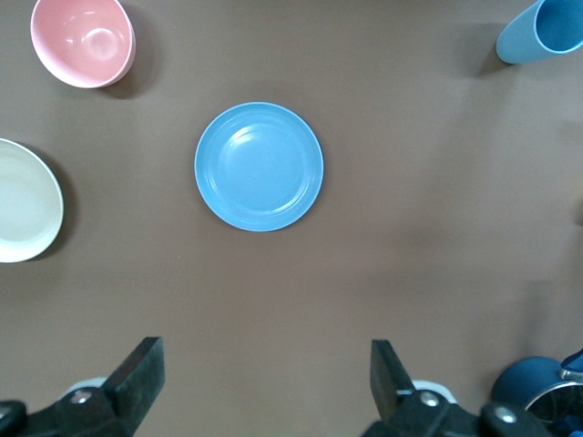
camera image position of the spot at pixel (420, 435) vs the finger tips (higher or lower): lower
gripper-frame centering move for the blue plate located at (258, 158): left 4.2 centimeters / up 11.0 centimeters
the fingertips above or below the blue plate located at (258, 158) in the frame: below
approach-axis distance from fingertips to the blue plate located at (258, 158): 41.3 centimeters
